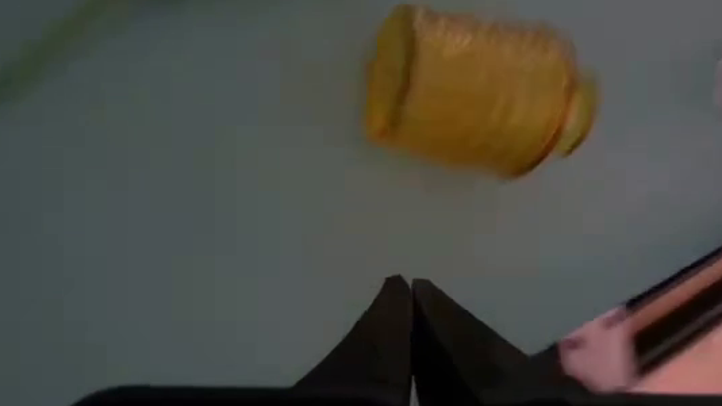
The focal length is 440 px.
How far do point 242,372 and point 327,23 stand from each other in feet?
0.56

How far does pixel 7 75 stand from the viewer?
172 mm

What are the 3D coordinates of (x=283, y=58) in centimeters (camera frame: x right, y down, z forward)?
(-3.6, -6.6, 20.6)

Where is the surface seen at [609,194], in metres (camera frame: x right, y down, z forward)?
(0.160, -0.006, 0.280)

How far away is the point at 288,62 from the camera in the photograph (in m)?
0.21

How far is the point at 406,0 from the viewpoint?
8.81 inches

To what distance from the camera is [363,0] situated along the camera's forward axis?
0.22 metres

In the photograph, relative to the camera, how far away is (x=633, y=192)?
287 millimetres

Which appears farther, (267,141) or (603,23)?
(603,23)

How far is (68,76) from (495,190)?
211mm

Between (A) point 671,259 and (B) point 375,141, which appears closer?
(B) point 375,141

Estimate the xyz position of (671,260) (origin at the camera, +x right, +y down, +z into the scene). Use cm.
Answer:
(21.8, 4.0, 30.1)

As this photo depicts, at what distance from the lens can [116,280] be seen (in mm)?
188

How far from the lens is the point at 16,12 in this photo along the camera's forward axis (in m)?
0.17

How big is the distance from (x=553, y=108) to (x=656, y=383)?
0.805 feet

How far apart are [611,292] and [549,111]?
159 millimetres

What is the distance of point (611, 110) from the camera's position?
27.7cm

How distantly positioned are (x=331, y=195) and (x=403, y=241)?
0.05 m

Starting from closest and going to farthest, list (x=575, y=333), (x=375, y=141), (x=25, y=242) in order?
(x=25, y=242)
(x=375, y=141)
(x=575, y=333)

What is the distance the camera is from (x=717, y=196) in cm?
31.8

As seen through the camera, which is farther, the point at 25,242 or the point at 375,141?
the point at 375,141

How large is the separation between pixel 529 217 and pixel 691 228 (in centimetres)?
14.7

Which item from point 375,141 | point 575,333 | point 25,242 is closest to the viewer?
point 25,242
